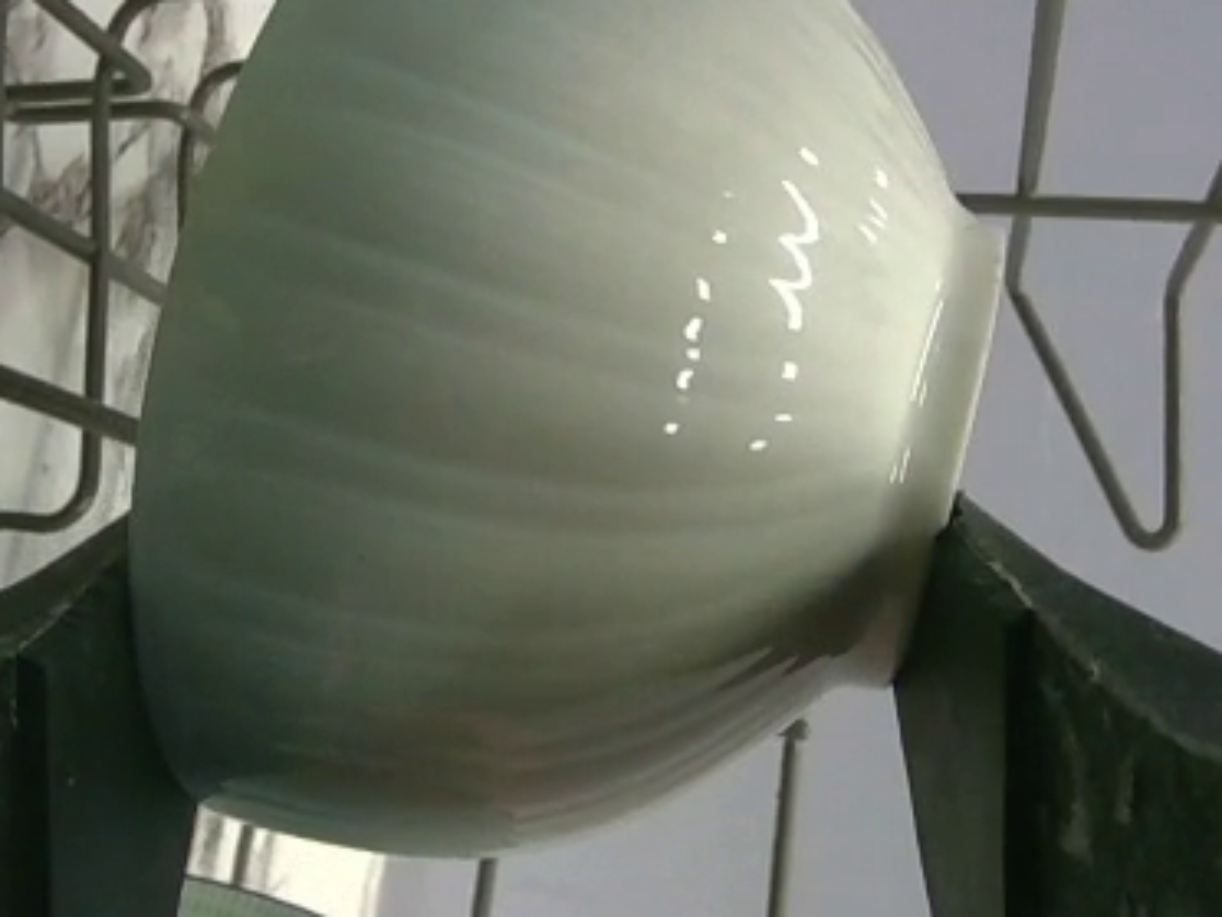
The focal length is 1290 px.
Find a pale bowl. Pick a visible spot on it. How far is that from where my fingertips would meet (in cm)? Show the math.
Where the fingertips would meet: at (570, 491), depth: about 14.9 cm
Pale bowl: at (550, 317), depth: about 10.0 cm
Forward = object depth - fingertip depth = 10.0 - 14.9 = -4.9 cm
Right of the fingertips: about 0.0 cm
Down from the fingertips: about -2.0 cm
Straight-line distance = sqrt(forward^2 + right^2 + down^2) = sqrt((-4.9)^2 + 0.0^2 + (-2.0)^2) = 5.3 cm
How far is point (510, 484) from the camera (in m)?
0.100
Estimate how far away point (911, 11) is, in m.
0.561
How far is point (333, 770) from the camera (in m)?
0.107
